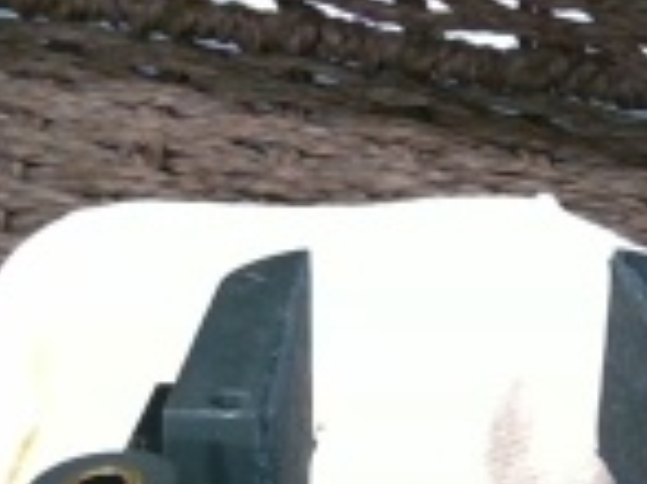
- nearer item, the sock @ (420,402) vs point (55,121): the sock @ (420,402)
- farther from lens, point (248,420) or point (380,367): point (380,367)
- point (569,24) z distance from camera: 175 mm
